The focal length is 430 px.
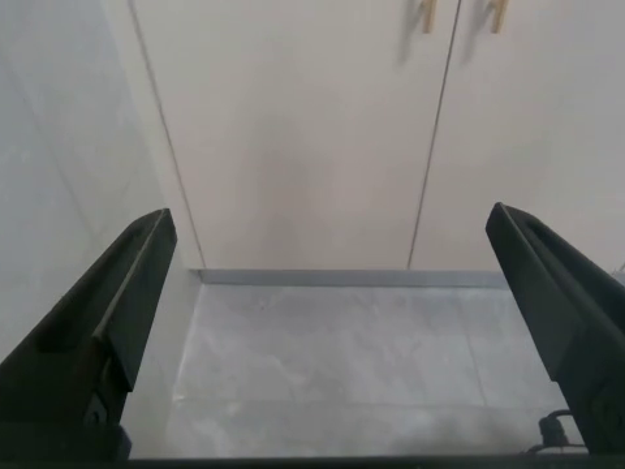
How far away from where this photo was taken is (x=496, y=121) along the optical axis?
0.594m

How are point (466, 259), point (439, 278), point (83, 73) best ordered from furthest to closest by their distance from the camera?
1. point (439, 278)
2. point (466, 259)
3. point (83, 73)

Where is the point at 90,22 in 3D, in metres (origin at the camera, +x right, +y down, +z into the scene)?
(-0.261, -0.248, 0.485)

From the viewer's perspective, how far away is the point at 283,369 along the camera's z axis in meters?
0.785

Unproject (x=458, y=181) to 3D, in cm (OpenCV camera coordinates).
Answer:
(22.5, -8.2, 66.5)

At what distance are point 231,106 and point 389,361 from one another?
53.4cm

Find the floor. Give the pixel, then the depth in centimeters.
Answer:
(317, 352), 81.0 centimeters

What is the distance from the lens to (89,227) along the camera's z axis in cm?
49.6

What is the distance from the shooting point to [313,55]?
0.535 metres

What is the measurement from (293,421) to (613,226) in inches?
25.08

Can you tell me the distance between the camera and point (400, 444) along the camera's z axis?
69.1 centimetres

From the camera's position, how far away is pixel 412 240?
75.8cm

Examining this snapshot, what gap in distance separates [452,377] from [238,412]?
15.32 inches

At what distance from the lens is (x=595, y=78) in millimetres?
550

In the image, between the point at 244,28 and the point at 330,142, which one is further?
the point at 330,142

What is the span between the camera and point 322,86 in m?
0.563

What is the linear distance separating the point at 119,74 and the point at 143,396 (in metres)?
0.462

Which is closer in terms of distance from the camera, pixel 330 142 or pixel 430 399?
pixel 330 142
